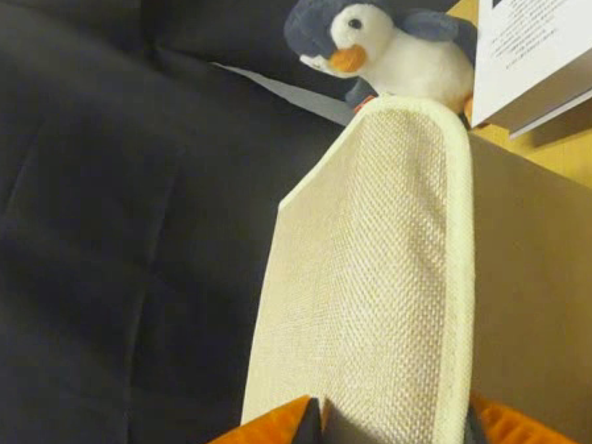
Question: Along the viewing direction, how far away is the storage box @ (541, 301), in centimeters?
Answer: The range from the camera to the storage box @ (541, 301) is 17.6 cm.

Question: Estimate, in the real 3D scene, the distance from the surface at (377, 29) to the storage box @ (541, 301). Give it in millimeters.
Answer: Straight-line distance, the surface at (377, 29) to the storage box @ (541, 301): 302 mm.

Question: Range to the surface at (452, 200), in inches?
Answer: Relative to the camera, the surface at (452, 200) sits at a depth of 5.3 in.

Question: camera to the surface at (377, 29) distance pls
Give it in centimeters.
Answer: In this image, the depth of the surface at (377, 29) is roughly 35.0 cm.

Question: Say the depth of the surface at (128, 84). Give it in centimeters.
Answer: The distance between the lens and the surface at (128, 84) is 97.7 cm.

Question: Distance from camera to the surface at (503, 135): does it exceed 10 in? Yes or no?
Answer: Yes.

